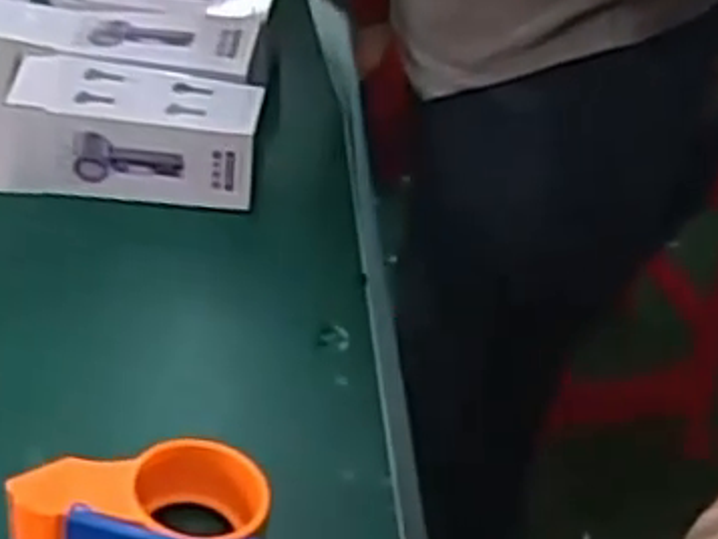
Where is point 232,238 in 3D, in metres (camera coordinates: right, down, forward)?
(-0.099, -0.024, 0.897)

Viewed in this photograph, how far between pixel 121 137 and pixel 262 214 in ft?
0.401

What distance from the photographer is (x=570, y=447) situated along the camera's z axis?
156.6cm

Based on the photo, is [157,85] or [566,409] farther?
[566,409]

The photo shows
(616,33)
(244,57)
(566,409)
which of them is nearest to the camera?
(616,33)

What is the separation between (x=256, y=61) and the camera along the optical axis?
94.3cm

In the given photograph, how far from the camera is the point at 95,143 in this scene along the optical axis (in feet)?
2.820

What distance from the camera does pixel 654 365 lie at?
1551 millimetres

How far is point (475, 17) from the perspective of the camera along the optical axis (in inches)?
33.92

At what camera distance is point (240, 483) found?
65.1 cm

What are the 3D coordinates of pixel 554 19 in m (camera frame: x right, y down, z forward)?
(0.134, -0.174, 0.835)

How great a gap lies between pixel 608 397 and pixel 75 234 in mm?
893

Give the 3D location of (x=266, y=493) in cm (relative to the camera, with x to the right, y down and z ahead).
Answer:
(-5.1, 12.5, 63.4)

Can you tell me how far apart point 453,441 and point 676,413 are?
305 millimetres

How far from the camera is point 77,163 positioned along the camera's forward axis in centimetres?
86.5

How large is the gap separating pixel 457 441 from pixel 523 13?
0.800 meters

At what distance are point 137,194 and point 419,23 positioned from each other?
25.3 centimetres

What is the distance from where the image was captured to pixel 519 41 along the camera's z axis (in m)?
0.859

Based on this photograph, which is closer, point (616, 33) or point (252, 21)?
point (616, 33)

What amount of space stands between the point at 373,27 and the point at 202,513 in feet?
5.436

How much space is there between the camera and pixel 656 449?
1.581m

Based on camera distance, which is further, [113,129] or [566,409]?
[566,409]

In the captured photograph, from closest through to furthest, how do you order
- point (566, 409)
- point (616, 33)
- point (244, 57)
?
point (616, 33), point (244, 57), point (566, 409)
